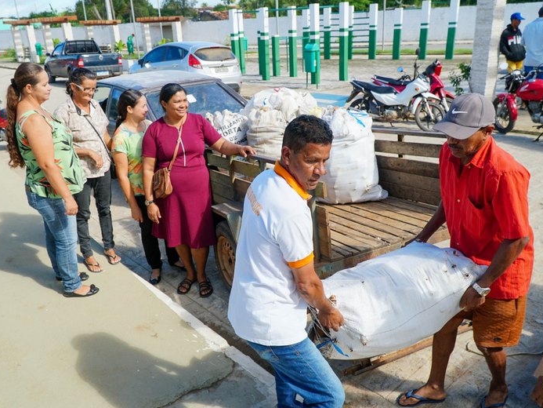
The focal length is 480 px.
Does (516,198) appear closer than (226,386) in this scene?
Yes

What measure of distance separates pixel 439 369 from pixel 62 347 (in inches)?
94.3

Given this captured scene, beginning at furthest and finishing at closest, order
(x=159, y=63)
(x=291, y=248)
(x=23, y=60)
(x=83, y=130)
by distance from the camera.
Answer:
(x=23, y=60), (x=159, y=63), (x=83, y=130), (x=291, y=248)

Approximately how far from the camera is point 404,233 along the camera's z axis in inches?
140

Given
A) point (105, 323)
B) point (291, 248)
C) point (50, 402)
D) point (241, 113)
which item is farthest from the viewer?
point (241, 113)

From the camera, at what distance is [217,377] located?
2900 mm

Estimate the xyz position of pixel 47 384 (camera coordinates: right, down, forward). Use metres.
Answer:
(-1.35, 1.09, 2.83)

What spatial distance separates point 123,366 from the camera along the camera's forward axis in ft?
9.81

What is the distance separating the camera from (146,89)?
566 cm

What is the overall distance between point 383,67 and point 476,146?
19077mm

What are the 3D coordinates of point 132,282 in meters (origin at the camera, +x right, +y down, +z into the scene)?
(-1.20, 0.68, 4.07)

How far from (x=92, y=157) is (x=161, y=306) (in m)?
1.51

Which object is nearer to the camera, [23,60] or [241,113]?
[241,113]

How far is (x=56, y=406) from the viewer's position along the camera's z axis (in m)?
2.66

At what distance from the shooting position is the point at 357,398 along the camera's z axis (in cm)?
284

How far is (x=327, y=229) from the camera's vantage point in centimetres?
320

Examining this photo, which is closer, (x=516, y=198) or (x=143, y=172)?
(x=516, y=198)

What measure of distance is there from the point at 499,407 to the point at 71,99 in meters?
3.98

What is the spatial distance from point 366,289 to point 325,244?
770 mm

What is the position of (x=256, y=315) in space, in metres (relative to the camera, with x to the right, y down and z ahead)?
(-0.06, 0.47, 2.00)

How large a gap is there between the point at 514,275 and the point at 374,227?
56.2 inches

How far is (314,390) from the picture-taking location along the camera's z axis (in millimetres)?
2138

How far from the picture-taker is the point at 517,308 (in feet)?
7.98
